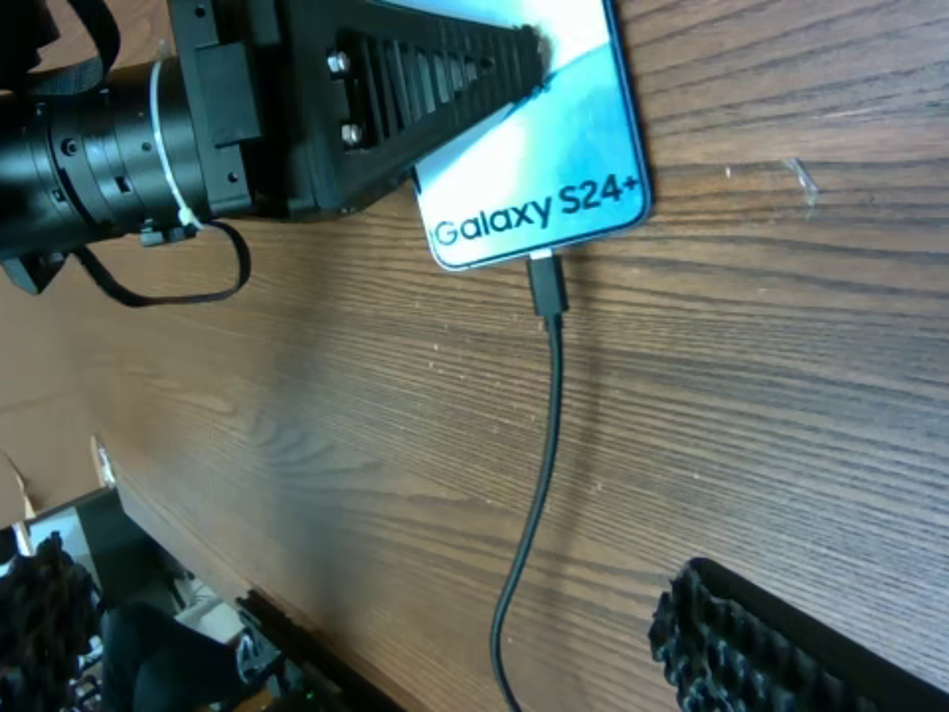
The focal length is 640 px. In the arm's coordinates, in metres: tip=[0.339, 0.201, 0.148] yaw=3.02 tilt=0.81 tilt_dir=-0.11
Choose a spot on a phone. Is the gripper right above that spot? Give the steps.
Phone: pixel (536, 184)
Where the gripper would land: (771, 318)
Offset right in the image ≈ -0.081 m
Offset up in the image ≈ 0.030 m
Image right, in the arm's axes = (cos(yaw), sin(yaw)) = (cos(3.02), sin(3.02)) = (-0.993, 0.121)
Image up, in the arm's axes = (-sin(yaw), cos(yaw)) = (-0.121, -0.993)
Move = offset right × image right + offset up × image up = -0.081 × (-0.993, 0.121) + 0.030 × (-0.121, -0.993) = (0.077, -0.040) m
New position = tip + move = (0.339, 0.201) + (0.077, -0.040) = (0.416, 0.161) m
Distance to move = √(0.077² + (-0.040)²) = 0.087 m
Lined up (within 0.02 m)? 0.087 ≥ 0.02, so no
